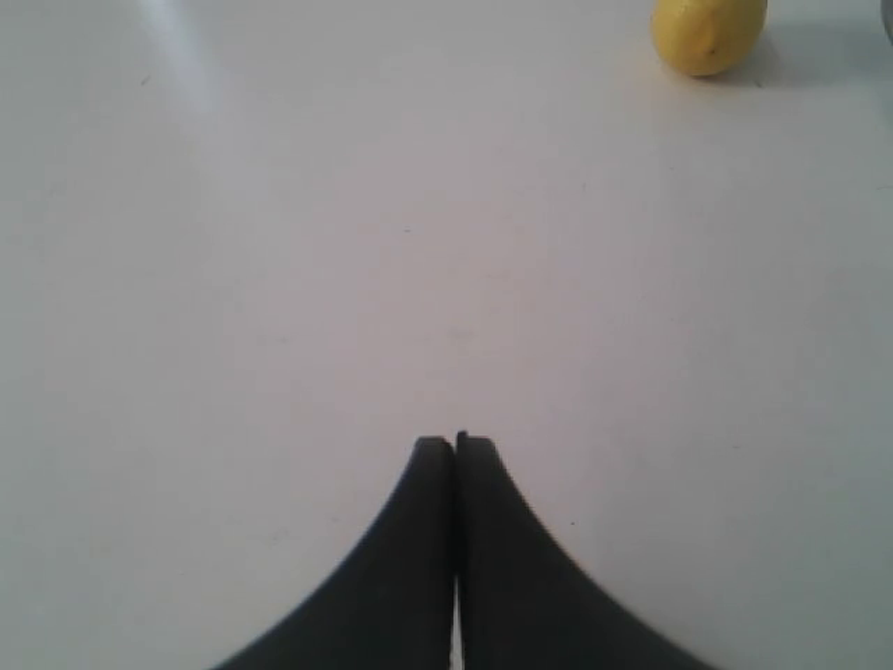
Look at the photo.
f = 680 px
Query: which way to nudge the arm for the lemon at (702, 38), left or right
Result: right
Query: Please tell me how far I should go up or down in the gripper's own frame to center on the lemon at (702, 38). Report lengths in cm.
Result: up 7.5 centimeters
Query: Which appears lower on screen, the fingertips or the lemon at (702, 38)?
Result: the fingertips
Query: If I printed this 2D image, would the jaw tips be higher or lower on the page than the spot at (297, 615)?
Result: higher
